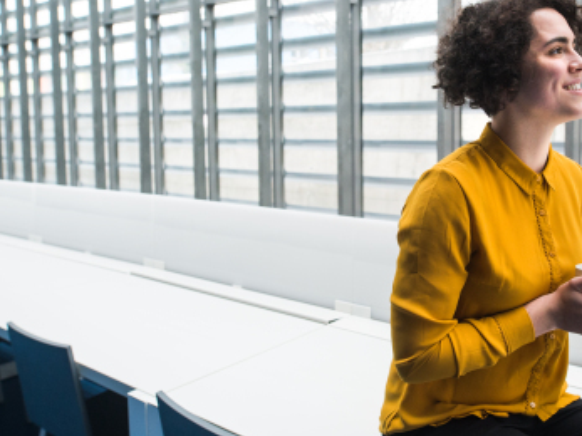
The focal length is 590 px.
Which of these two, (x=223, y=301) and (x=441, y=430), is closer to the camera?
(x=441, y=430)

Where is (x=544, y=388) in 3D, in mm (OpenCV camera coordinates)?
(593, 399, 1341)

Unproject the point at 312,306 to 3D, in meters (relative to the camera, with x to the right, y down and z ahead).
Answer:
(0.12, 0.45, 3.09)

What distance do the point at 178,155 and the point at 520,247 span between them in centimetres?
512

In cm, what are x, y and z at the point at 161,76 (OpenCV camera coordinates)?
(-127, -143, 605)

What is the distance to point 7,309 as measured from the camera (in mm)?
2915

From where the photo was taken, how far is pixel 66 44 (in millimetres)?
7081

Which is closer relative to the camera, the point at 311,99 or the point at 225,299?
the point at 225,299

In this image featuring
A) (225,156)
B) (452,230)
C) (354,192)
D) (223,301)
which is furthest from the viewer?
(225,156)

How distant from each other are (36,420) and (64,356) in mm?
468

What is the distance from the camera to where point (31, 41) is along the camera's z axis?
7.73m

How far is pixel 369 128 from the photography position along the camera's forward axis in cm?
435

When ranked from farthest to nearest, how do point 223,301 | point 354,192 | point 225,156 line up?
point 225,156 → point 354,192 → point 223,301

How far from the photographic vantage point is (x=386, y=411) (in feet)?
4.50

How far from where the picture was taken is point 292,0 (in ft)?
15.6

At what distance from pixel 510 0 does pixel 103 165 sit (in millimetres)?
6044

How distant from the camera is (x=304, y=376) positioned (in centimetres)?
209

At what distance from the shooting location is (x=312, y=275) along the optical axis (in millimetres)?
3127

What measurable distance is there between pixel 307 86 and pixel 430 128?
3.92 ft

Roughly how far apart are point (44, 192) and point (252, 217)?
8.38ft

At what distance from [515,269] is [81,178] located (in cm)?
681

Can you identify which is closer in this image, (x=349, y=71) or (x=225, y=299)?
(x=225, y=299)

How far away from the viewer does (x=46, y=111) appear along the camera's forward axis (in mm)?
7760
